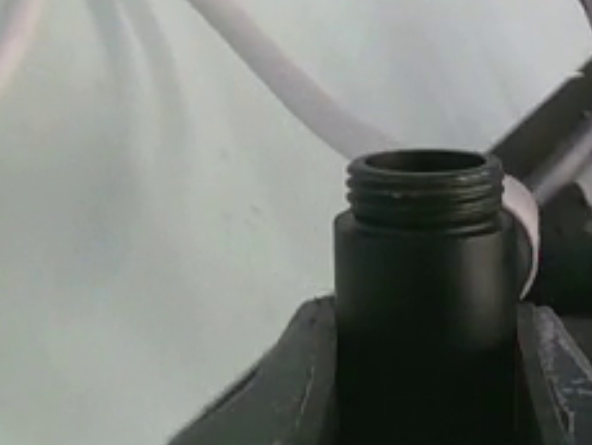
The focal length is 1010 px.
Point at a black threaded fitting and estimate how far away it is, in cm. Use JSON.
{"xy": [407, 191], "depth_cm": 12.8}
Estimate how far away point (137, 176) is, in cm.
41.6
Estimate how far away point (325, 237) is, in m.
0.495
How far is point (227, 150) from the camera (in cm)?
45.9
